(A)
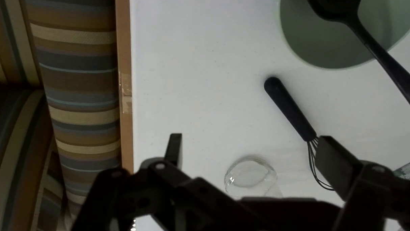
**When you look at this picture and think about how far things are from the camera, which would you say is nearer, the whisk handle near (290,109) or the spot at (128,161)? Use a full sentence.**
Of the whisk handle near (290,109) and the spot at (128,161), nearest the camera position is the whisk handle near (290,109).

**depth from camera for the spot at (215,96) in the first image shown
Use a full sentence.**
Looking through the camera, the spot at (215,96) in the first image shown is about 36.0 cm away.

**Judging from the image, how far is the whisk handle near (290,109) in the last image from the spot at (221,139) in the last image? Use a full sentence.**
A string stretched from the whisk handle near (290,109) in the last image to the spot at (221,139) in the last image would measure 11.6 cm.

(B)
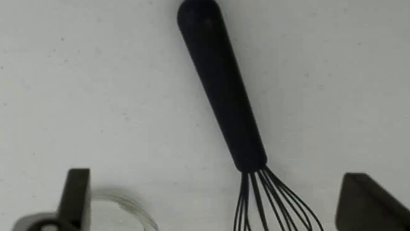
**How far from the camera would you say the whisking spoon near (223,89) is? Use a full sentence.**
From the lens, the whisking spoon near (223,89) is about 28.2 cm away.

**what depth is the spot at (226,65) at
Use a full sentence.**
From where the picture was taken, the spot at (226,65) is about 27.4 cm away.

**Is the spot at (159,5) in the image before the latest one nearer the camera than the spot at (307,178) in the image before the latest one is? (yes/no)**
Yes

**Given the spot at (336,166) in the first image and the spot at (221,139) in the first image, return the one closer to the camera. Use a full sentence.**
The spot at (336,166) in the first image and the spot at (221,139) in the first image differ in depth, and the closer of them is the spot at (336,166) in the first image.

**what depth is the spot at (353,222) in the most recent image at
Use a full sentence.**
The picture puts the spot at (353,222) in the most recent image at a depth of 15.7 cm.

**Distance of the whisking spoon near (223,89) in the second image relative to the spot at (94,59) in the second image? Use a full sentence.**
In the real scene, the spot at (94,59) in the second image and the whisking spoon near (223,89) in the second image are separated by 7.9 cm, point to point.

